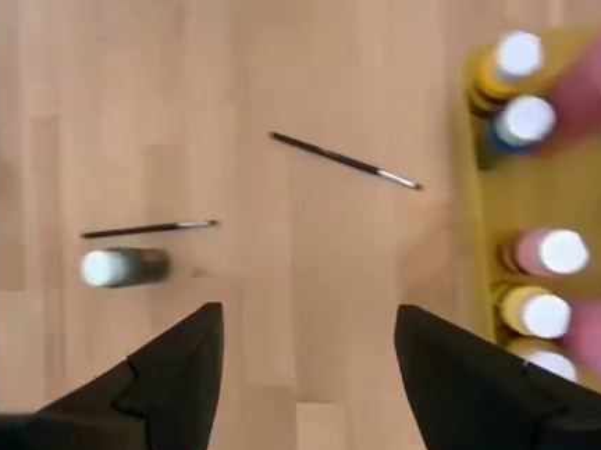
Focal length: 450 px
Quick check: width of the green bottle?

31 mm.

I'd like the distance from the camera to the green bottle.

344 mm.

